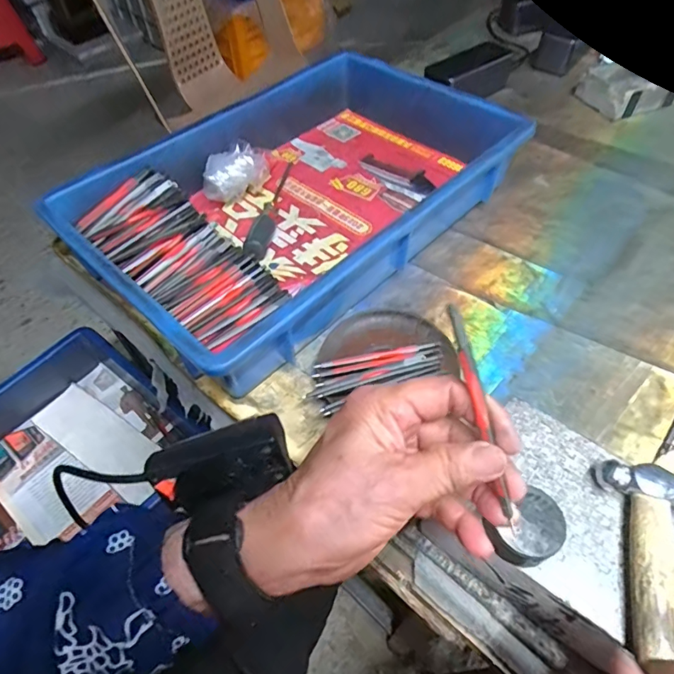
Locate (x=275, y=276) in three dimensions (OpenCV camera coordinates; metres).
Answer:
(-0.061, -0.060, 0.461)

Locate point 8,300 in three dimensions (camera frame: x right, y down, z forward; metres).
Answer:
(-0.784, -0.087, 1.118)

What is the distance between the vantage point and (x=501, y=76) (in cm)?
65.4

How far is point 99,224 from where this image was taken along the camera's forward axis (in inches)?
17.89

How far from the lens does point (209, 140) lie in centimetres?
50.2

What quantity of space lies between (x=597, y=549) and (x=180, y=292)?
1.230ft

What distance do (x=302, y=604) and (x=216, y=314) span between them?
27.2 cm

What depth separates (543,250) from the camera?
478 millimetres

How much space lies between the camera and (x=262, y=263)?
460 millimetres

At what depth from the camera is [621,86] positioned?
605 mm

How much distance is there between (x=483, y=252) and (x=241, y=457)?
35.4 centimetres

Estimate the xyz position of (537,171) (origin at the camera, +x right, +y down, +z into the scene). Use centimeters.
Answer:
(24.0, -19.8, 56.1)

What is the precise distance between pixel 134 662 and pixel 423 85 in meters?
0.581

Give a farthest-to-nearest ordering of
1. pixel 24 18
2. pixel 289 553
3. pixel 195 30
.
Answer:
1. pixel 24 18
2. pixel 195 30
3. pixel 289 553

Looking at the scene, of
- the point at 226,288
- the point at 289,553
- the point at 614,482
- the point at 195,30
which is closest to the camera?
the point at 289,553

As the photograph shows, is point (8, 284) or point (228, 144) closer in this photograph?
point (228, 144)

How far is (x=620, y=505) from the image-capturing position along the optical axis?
0.269 meters

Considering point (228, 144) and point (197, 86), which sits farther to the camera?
point (197, 86)

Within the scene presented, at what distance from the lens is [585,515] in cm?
26.6

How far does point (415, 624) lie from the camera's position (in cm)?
74.2

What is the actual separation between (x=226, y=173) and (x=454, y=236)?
25.3 cm

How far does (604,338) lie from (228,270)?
1.150 ft

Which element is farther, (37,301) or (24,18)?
(24,18)
